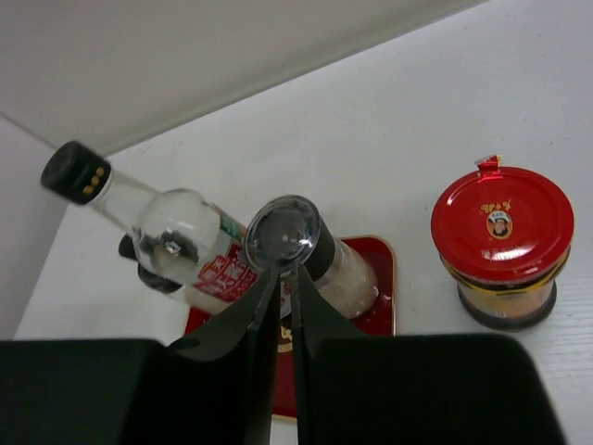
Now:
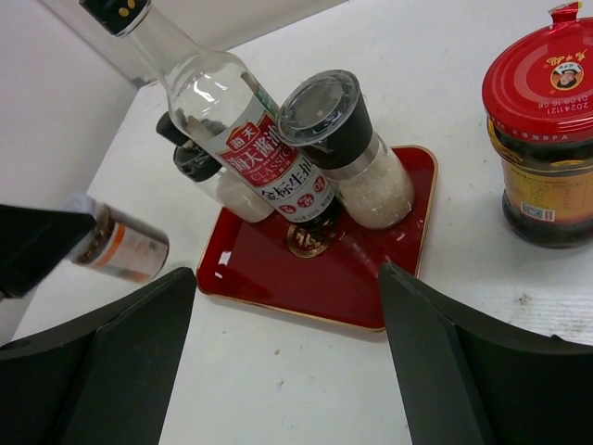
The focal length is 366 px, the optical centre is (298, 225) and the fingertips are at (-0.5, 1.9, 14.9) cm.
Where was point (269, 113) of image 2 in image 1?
[235, 240]
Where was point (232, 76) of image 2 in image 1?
[194, 215]
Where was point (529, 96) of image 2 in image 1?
[471, 241]
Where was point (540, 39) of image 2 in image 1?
[473, 184]
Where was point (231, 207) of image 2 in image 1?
[199, 307]
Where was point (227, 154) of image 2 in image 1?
[199, 284]
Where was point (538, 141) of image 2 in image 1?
[482, 281]
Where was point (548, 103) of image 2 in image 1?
[488, 250]
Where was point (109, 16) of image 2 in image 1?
[75, 192]
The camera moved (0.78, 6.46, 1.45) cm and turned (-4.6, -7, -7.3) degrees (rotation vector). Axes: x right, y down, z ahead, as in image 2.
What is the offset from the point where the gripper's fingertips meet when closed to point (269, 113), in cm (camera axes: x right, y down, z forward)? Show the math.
Same point in image 1: (235, 240)
Lens distortion: small
Without the rotation = (235, 240) rotated by (4.6, 7, 7.3) degrees = (281, 205)
Disparity in y = 205 - 113 = 92 px
Pixels from centre = 205 - 225 = -20 px
Depth = (focal length * move down - pixels from centre * move ahead) / disparity = (366 * 6.46 - (-20) * 1.45) / 92 = (2364.36 - (-29)) / 92 = 2393.36 / 92 = 26.0 cm
Right of the camera = (x - centre x) * depth / focal length = (269 - 298) * 26.0 / 366 = -2.1 cm
Down from the camera = (y - centre y) * depth / focal length = (113 - 225) * 26.0 / 366 = -8.0 cm
Offset = (right, down, depth) - fingertips = (-2.1, -8.0, 26.0) - (-0.5, 1.9, 14.9) = (-1.6, -9.9, 11.1) cm
Would the fingertips close on that exact spot? no
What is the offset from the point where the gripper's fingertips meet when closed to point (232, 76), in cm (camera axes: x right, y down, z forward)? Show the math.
Same point in image 1: (194, 215)
Lens distortion: small
Without the rotation = (194, 215) rotated by (4.6, 7, 7.3) degrees = (244, 176)
Disparity in y = 176 - 76 = 100 px
Pixels from centre = 176 - 225 = -49 px
Depth = (focal length * move down - pixels from centre * move ahead) / disparity = (366 * 6.46 - (-49) * 1.45) / 100 = (2364.36 - (-71.05)) / 100 = 2435.41 / 100 = 24.4 cm
Right of the camera = (x - centre x) * depth / focal length = (232 - 298) * 24.4 / 366 = -4.4 cm
Down from the camera = (y - centre y) * depth / focal length = (76 - 225) * 24.4 / 366 = -9.9 cm
Offset = (right, down, depth) - fingertips = (-4.4, -9.9, 24.4) - (-0.5, 1.9, 14.9) = (-3.9, -11.8, 9.5) cm
Would the fingertips close on that exact spot? no
